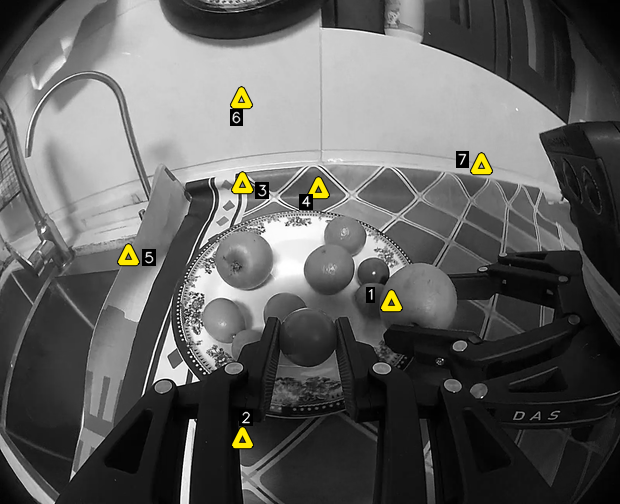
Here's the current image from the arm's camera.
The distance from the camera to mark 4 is 317 mm.
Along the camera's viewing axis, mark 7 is 330 mm out.
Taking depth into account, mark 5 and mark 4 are 252 mm apart.
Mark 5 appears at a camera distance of 191 mm.
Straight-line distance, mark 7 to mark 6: 423 mm.
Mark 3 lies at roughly 302 mm from the camera.
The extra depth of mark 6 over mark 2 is 129 mm.
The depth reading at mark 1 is 128 mm.
